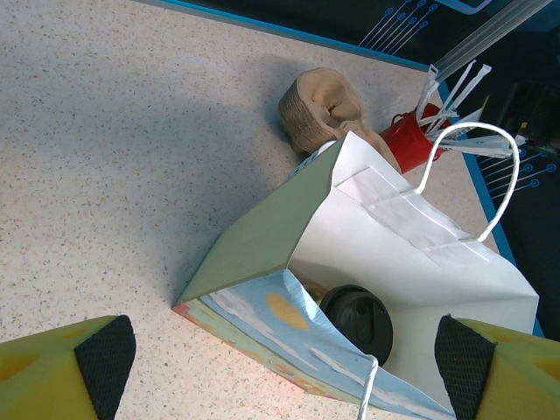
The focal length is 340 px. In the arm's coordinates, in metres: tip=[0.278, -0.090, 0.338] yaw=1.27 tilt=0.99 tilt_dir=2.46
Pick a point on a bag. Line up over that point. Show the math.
Bag: at (346, 222)
Spot straight below the gripper: (131, 350)
Error right in the picture ≈ 0.147 m
Error up in the picture ≈ 0.111 m
Picture right, in the arm's axes = (cos(yaw), sin(yaw)) = (cos(1.27), sin(1.27)) = (0.296, 0.955)
Picture up, in the arm's axes = (-sin(yaw), cos(yaw)) = (-0.955, 0.296)
Move = error right · picture right + error up · picture up = 0.147 · (0.296, 0.955) + 0.111 · (-0.955, 0.296) = (-0.062, 0.173) m
Target = tip + move = (0.278, -0.090) + (-0.062, 0.173) = (0.216, 0.083) m
Distance to move = √((-0.062)² + 0.173²) = 0.184 m
Already lined up (within 0.02 m)? 0.184 ≥ 0.02, so no
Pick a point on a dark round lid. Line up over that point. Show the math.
Dark round lid: at (354, 311)
Spot straight below the gripper: (131, 350)
Error right in the picture ≈ 0.183 m
Error up in the picture ≈ 0.038 m
Picture right, in the arm's axes = (cos(yaw), sin(yaw)) = (cos(1.27), sin(1.27)) = (0.296, 0.955)
Picture up, in the arm's axes = (-sin(yaw), cos(yaw)) = (-0.955, 0.296)
Move = error right · picture right + error up · picture up = 0.183 · (0.296, 0.955) + 0.038 · (-0.955, 0.296) = (0.018, 0.186) m
Target = tip + move = (0.278, -0.090) + (0.018, 0.186) = (0.296, 0.096) m
Distance to move = √(0.018² + 0.186²) = 0.187 m
Already lined up (within 0.02 m)? 0.187 ≥ 0.02, so no
